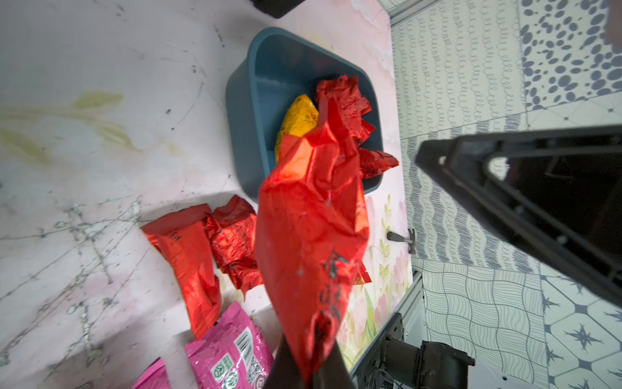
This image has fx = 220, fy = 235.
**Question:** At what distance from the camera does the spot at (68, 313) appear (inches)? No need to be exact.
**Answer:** 5

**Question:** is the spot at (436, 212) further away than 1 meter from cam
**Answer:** No.

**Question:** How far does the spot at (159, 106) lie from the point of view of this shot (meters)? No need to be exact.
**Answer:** 0.18

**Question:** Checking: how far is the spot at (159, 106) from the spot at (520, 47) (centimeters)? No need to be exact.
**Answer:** 73

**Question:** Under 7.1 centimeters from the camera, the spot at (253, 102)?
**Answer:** No.

